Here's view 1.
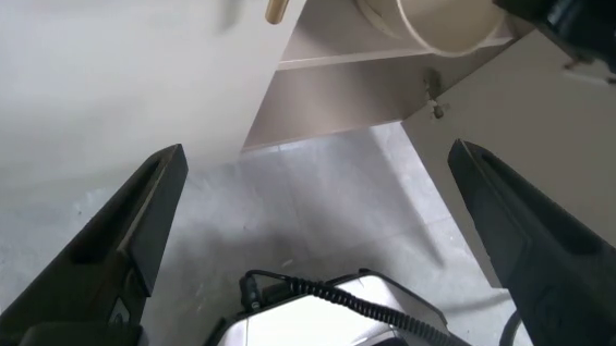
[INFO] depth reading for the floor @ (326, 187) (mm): 794
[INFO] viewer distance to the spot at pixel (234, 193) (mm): 722
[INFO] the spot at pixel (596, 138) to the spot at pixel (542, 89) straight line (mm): 84
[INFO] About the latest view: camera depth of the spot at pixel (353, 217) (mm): 803
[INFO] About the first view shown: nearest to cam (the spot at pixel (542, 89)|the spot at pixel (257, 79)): spot at pixel (257, 79)
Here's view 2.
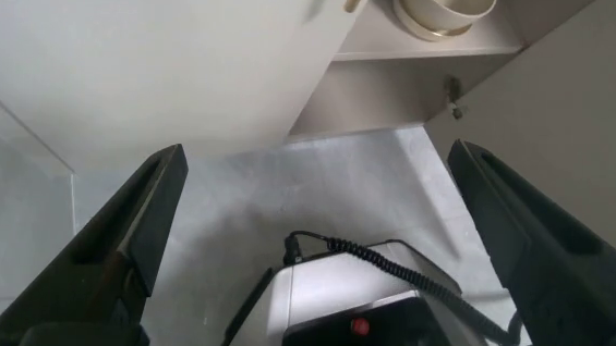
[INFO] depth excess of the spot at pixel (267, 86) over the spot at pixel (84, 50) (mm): 159
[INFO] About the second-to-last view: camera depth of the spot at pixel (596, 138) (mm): 417
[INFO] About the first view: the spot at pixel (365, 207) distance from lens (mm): 817
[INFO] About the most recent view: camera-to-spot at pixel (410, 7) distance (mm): 495
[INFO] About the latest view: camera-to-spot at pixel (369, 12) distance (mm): 493
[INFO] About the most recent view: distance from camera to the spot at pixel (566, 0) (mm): 504
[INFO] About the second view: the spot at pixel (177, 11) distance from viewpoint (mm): 298
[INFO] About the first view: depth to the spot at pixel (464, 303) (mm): 845
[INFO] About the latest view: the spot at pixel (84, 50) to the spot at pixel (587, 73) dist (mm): 618
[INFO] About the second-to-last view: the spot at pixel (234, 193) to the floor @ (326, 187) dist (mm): 207
